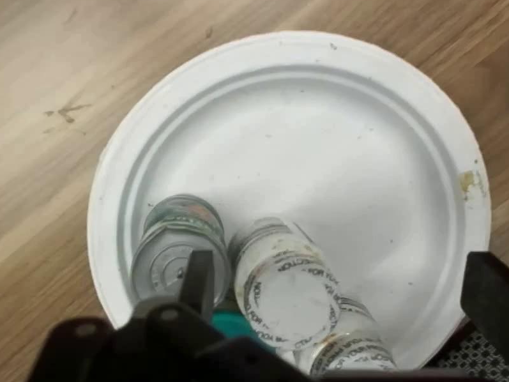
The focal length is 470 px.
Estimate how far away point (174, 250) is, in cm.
20.3
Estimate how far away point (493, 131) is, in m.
0.27
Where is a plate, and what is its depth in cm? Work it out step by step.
Position in the image: (296, 127)
Endpoints: (99, 162), (490, 218)
Apparent size = sqrt((490 - 99)**2 + (218 - 162)**2) = 395 px
True size ~ 21.0 cm
Distance from the camera = focal length * true size / apparent size = 470 * 21.0 / 395 = 25.0 cm
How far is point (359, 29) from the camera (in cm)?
25.1
